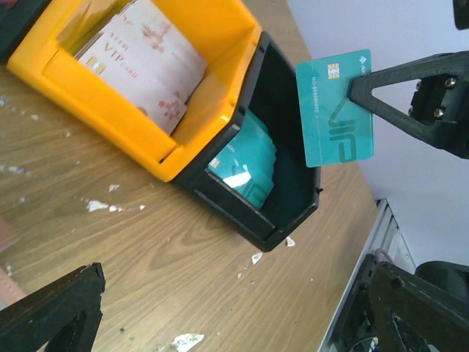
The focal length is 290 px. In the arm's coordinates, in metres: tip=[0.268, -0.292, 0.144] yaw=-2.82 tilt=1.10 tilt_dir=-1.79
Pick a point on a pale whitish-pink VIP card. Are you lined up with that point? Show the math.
Pale whitish-pink VIP card: pixel (108, 55)
Where the gripper would land, going straight down: (88, 296)
Gap right in the image ≈ -0.028 m, ignoring height (the point only appears right of the landing spot because of the viewpoint)
Gap up in the image ≈ 0.169 m
Image right, in the arm's axes = (cos(yaw), sin(yaw)) = (cos(-2.82), sin(-2.82)) = (-0.949, -0.316)
Image up, in the arm's axes = (-sin(yaw), cos(yaw)) = (0.316, -0.949)
Move = gap right × image right + gap up × image up = -0.028 × (-0.949, -0.316) + 0.169 × (0.316, -0.949) = (0.080, -0.152) m
Target = tip + move = (0.268, -0.292) + (0.080, -0.152) = (0.348, -0.444) m
Distance to move = √(0.080² + (-0.152)²) = 0.172 m
Lined up (within 0.02 m)? 0.172 ≥ 0.02, so no
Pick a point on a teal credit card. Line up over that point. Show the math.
Teal credit card: pixel (338, 126)
Where the gripper would land, going straight down: (88, 296)
Gap right in the image ≈ 0.126 m
Gap up in the image ≈ 0.126 m
Image right, in the arm's axes = (cos(yaw), sin(yaw)) = (cos(-2.82), sin(-2.82)) = (-0.949, -0.316)
Image up, in the arm's axes = (-sin(yaw), cos(yaw)) = (0.316, -0.949)
Move = gap right × image right + gap up × image up = 0.126 × (-0.949, -0.316) + 0.126 × (0.316, -0.949) = (-0.080, -0.159) m
Target = tip + move = (0.268, -0.292) + (-0.080, -0.159) = (0.188, -0.451) m
Distance to move = √((-0.080)² + (-0.159)²) = 0.178 m
Lined up before moving (within 0.02 m)? 0.178 ≥ 0.02, so no
